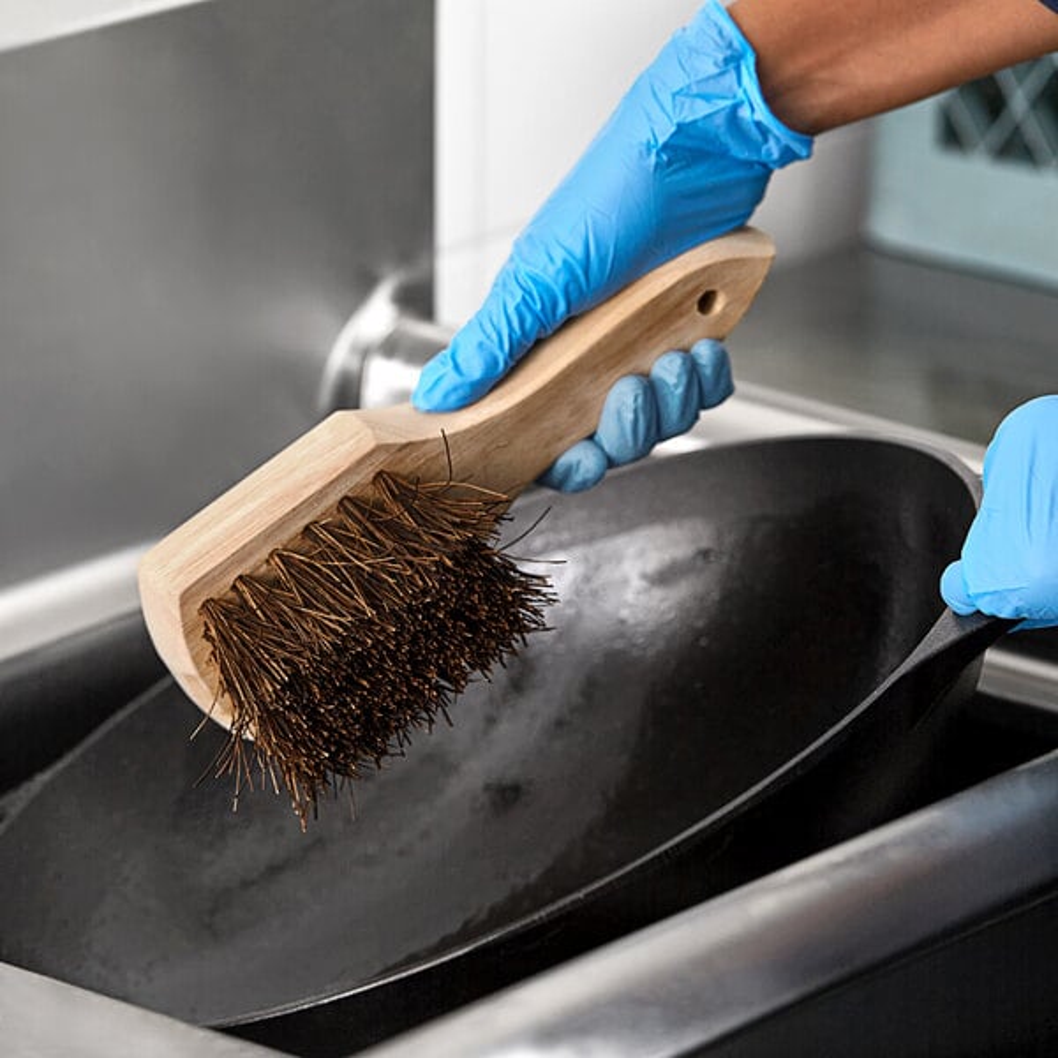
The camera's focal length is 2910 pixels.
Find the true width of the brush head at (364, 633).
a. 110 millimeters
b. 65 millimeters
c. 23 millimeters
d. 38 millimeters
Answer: b
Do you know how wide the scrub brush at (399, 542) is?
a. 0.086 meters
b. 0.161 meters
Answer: a
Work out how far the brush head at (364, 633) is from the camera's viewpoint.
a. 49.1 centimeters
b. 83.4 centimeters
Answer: b
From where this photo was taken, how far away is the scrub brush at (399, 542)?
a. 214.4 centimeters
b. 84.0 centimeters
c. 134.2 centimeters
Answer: b
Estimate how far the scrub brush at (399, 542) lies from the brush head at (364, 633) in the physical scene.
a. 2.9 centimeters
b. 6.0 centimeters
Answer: a
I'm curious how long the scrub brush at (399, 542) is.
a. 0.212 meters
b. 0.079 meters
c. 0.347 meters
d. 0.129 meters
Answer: a
